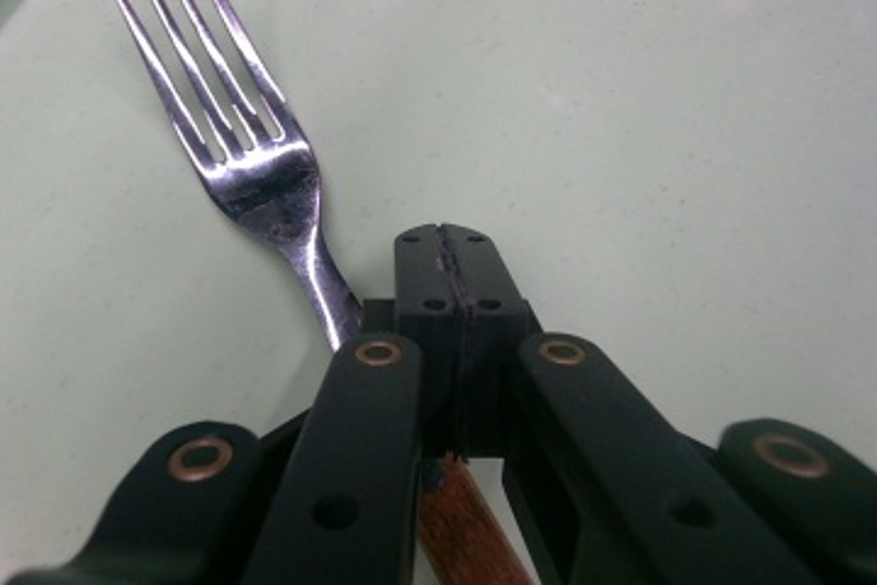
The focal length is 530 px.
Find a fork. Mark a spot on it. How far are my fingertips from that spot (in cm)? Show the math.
Where the fingertips would meet: at (449, 302), depth ~ 11.2 cm
Fork: at (261, 184), depth ~ 11.5 cm
Forward = object depth - fingertip depth = 11.5 - 11.2 = 0.3 cm
Right of the fingertips ~ -4.0 cm
Down from the fingertips ~ -2.6 cm
Total distance = sqrt(forward**2 + right**2 + down**2) = sqrt(0.3**2 + (-4.0)**2 + (-2.6)**2) = 4.8 cm
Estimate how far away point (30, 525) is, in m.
0.097
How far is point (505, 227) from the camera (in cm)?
11.7
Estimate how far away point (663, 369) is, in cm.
11.2
